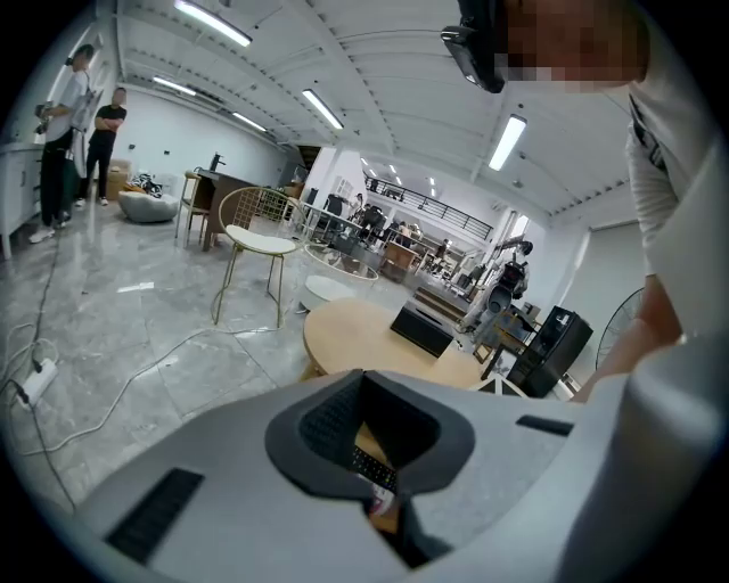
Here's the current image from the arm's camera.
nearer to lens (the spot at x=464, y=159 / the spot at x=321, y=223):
spot at x=464, y=159
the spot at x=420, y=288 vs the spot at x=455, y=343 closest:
spot at x=455, y=343
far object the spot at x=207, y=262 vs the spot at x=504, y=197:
spot at x=504, y=197
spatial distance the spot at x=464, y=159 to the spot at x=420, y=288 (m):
2.87
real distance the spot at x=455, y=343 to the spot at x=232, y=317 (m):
2.32
